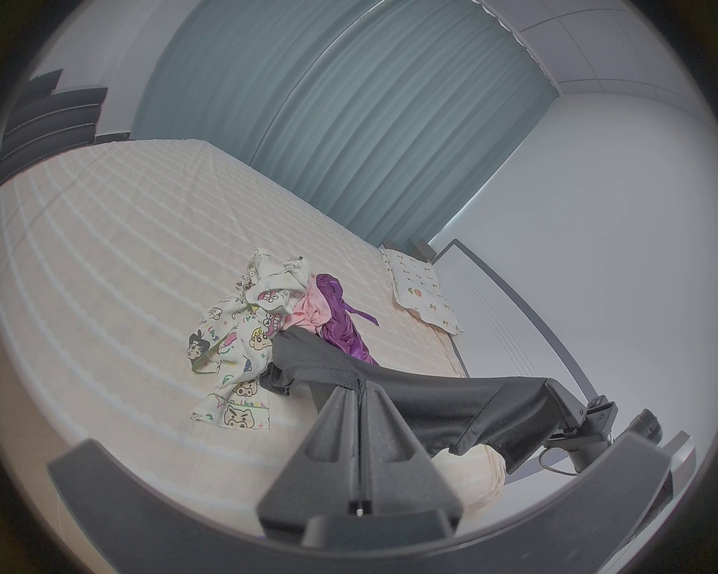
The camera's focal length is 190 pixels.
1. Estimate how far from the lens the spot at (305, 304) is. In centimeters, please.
Approximately 41.6 centimeters
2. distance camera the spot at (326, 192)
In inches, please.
Approximately 58.8 inches
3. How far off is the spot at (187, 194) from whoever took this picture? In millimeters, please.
Approximately 500 millimeters
